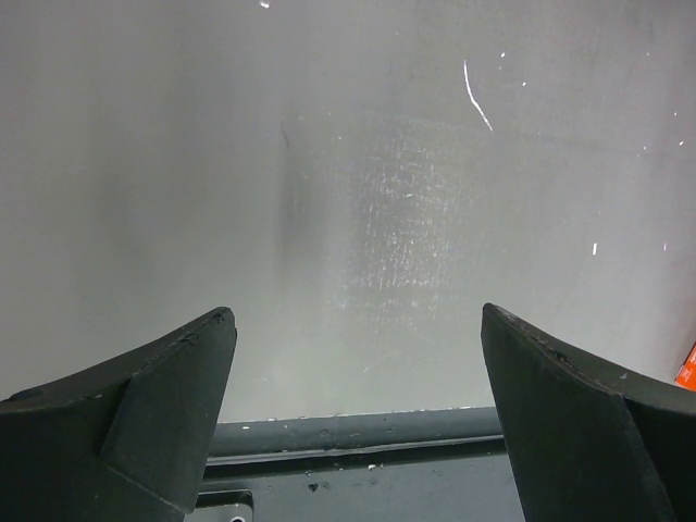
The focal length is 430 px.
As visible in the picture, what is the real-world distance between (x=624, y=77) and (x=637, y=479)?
0.889 ft

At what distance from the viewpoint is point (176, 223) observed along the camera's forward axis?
8.46 inches

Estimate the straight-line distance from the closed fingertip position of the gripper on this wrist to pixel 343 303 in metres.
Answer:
0.10

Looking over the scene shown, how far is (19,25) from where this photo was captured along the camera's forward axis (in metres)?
0.18

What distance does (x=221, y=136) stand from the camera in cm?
20.9

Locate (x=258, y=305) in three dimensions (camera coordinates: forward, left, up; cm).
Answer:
(23.7, 5.3, -2.4)

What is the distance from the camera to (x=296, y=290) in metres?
0.24

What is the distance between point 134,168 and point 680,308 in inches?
15.12

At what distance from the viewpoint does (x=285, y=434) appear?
0.882 ft

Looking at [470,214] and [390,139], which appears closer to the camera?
[390,139]

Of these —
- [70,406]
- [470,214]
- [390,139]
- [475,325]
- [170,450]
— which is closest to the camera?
[70,406]

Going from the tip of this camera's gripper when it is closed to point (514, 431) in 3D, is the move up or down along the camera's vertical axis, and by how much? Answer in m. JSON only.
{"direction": "down", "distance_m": 0.027}

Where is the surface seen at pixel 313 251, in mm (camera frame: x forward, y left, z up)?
(237, 22, 6)

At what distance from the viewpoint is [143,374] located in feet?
0.28

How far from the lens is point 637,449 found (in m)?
0.07

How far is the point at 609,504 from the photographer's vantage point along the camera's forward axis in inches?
2.91

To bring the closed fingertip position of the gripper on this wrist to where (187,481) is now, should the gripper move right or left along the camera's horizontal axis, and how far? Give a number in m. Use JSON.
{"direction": "left", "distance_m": 0.044}

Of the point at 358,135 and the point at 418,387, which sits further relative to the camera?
the point at 418,387

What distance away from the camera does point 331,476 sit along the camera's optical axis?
280mm

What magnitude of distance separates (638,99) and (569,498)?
269 mm

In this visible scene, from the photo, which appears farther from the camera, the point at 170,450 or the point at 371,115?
the point at 371,115

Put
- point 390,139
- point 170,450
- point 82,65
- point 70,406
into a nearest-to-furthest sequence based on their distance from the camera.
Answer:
1. point 70,406
2. point 170,450
3. point 82,65
4. point 390,139

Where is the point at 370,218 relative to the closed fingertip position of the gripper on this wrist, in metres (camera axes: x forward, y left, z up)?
(0.091, -0.008, 0.044)

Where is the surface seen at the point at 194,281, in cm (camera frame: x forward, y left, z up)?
(22.5, 8.5, -1.0)

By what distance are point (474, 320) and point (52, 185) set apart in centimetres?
24.5

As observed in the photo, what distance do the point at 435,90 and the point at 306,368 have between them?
6.88 inches

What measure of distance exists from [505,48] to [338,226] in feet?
0.44
